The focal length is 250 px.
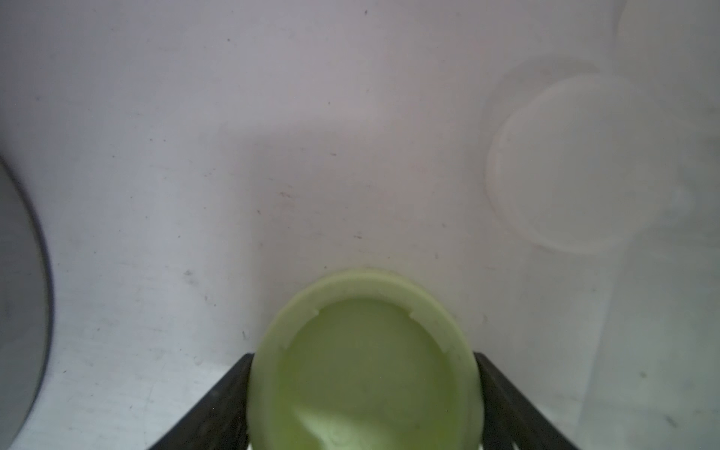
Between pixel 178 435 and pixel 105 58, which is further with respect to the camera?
pixel 105 58

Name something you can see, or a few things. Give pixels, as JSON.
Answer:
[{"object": "pale green round lid", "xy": [366, 390]}]

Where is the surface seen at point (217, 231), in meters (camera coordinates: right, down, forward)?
(-0.059, 0.003, 0.104)

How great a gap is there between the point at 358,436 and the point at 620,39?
165 millimetres

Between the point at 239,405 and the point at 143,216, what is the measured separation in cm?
8.0

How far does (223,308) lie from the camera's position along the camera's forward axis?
106mm

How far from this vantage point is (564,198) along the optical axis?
3.76 inches

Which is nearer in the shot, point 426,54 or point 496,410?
point 496,410

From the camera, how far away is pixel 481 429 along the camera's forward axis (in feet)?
0.27

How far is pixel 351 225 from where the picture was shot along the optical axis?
0.332 ft

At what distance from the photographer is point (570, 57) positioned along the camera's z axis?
9.4 cm

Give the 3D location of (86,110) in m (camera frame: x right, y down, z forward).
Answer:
(-0.113, -0.043, 0.104)

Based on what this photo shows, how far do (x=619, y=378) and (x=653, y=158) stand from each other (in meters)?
0.08

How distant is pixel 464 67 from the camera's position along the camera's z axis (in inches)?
3.78

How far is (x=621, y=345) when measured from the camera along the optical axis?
97mm

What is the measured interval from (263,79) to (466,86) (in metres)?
0.08

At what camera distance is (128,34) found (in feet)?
0.33
